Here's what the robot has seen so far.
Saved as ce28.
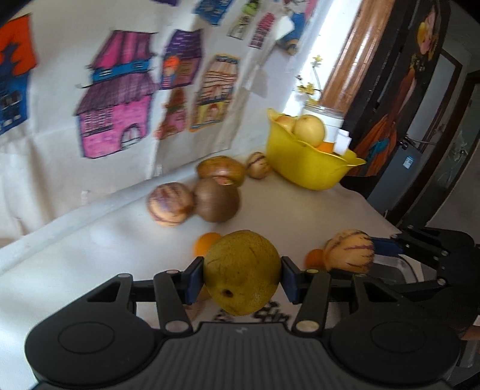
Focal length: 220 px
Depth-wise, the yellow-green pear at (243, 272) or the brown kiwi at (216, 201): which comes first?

The yellow-green pear sits closer.

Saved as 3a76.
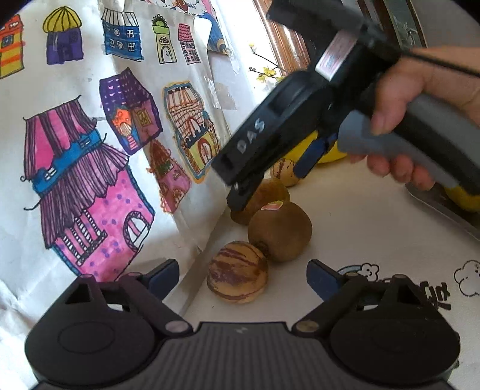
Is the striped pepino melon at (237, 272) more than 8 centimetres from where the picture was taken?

Yes.

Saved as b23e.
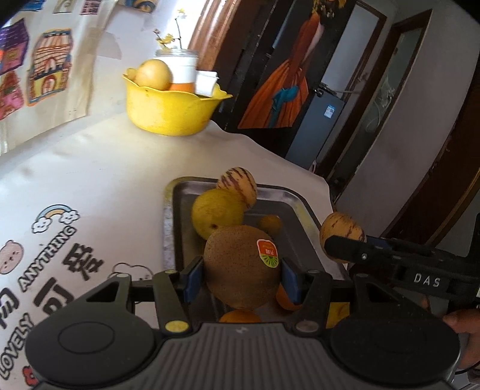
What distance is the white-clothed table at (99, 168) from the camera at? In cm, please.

The white-clothed table at (99, 168) sits about 25.7 centimetres away.

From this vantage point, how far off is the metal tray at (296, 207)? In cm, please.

Depth: 33.3 centimetres.

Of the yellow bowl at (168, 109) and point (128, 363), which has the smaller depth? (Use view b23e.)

It's point (128, 363).

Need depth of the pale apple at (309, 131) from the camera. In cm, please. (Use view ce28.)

I'd estimate 32.8 centimetres.

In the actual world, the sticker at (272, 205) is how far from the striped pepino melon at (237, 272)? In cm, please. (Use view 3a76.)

Around 7.3 centimetres.

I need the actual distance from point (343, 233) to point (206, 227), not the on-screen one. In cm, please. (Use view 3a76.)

Around 13.7 centimetres, point to point.

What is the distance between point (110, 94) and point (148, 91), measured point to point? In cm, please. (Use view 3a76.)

About 4.6 centimetres.

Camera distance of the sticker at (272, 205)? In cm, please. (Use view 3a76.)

Approximately 20.0 centimetres.

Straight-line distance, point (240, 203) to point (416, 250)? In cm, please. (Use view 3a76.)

Around 16.5 centimetres.

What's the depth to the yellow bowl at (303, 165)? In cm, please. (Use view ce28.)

I'd say 37.8 centimetres.

